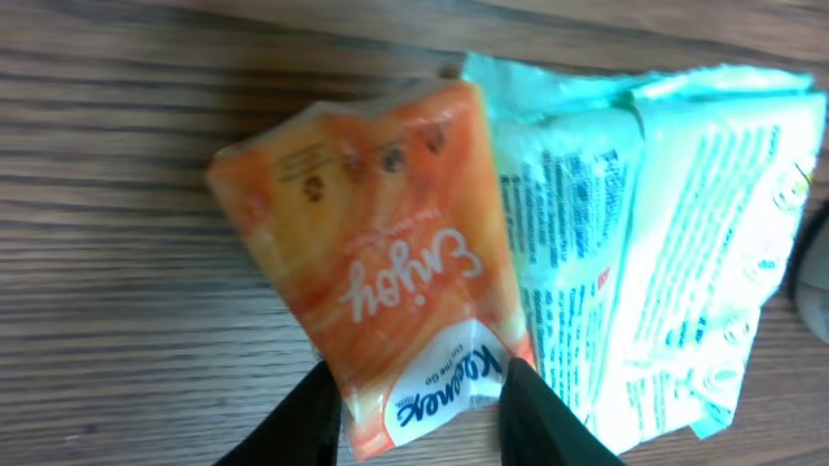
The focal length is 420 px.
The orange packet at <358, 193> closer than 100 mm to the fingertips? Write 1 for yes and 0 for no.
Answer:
1
